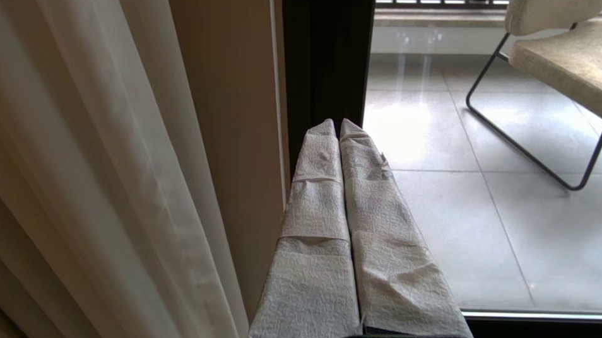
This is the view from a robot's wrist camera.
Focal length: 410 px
Input: Between the surface at [133, 53] and the surface at [223, 246], how far is it? Reply in plain English.
Output: Estimated: 32.2 cm.
Input: Depth reading at the surface at [407, 38]? Reply in plain English.
Output: The camera is 209.4 cm from the surface at [407, 38].
Input: Tell me how far into the scene the surface at [176, 257] sits, measured from the camera. Reply in plain English.
Output: Roughly 48.4 cm from the viewpoint.
Input: In this image, is the surface at [133, 53] over 20 cm away from the camera? Write 1 for yes and 0 for no.
Output: 1
Input: What's nearer the camera in this picture, the surface at [141, 279] or the surface at [223, 246]? Reply in plain English.
Output: That's the surface at [141, 279].
Input: How far is the surface at [567, 152] from where the picture was taken? Reply in plain English.
Output: 169.0 cm.
Input: how far is the surface at [589, 163] from the surface at [407, 38] in real life
Reply in plain English.
Output: roughly 102.2 cm
Input: What's the z-distance of the surface at [589, 163] from the camera? Reply in plain English.
Output: Close to 148.3 cm.
